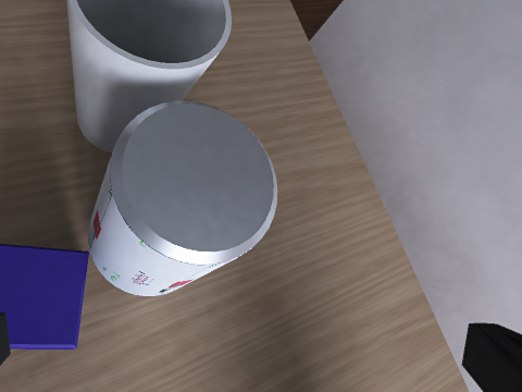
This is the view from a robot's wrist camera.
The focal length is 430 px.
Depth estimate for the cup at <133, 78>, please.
About 18.8 cm from the camera.
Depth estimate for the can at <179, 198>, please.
About 16.8 cm from the camera.
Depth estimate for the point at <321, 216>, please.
About 33.5 cm from the camera.
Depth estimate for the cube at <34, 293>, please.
About 19.1 cm from the camera.
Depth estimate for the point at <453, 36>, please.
About 60.5 cm from the camera.
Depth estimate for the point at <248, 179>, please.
About 18.5 cm from the camera.
